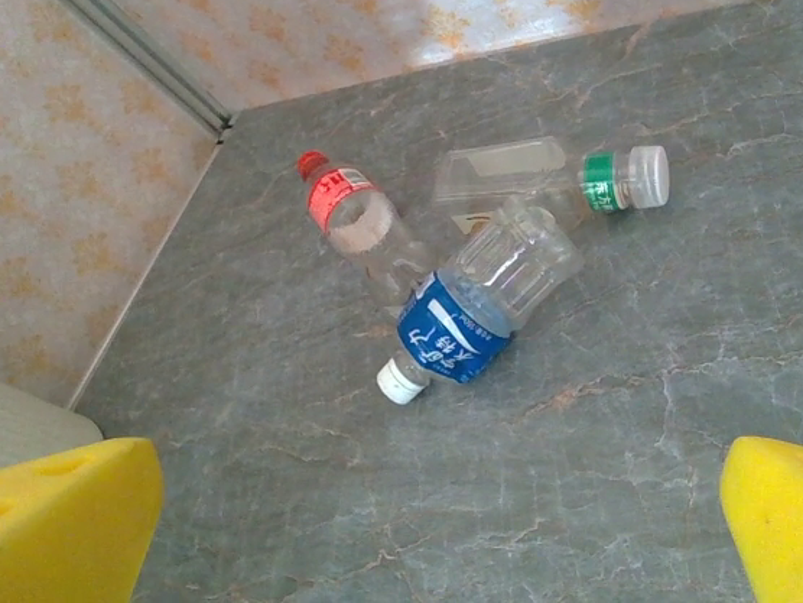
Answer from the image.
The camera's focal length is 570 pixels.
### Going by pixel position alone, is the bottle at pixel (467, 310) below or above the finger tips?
Above

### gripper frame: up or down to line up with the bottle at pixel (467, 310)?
Down

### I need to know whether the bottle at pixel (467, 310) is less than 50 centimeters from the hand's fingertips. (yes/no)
Yes

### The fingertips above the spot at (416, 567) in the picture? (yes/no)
Yes

